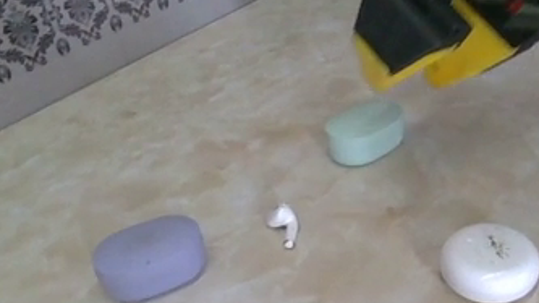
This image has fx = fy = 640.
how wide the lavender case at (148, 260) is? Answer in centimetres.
5.8 centimetres
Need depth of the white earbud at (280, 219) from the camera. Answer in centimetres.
38.0 centimetres
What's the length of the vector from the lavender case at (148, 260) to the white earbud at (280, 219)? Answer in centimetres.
8.3 centimetres
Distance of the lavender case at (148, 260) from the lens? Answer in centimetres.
33.2 centimetres
